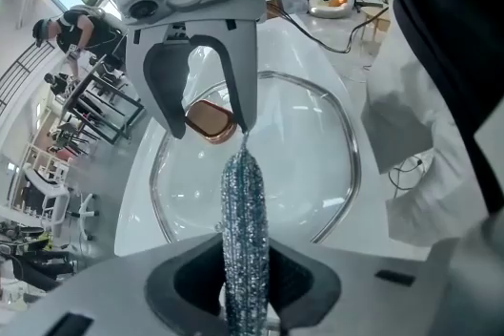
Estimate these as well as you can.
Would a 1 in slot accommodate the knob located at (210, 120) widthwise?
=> no
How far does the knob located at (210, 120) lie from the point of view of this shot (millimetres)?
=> roughly 138 mm
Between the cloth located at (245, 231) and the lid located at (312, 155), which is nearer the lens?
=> the cloth
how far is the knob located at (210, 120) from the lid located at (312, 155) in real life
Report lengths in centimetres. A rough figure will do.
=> roughly 13 cm
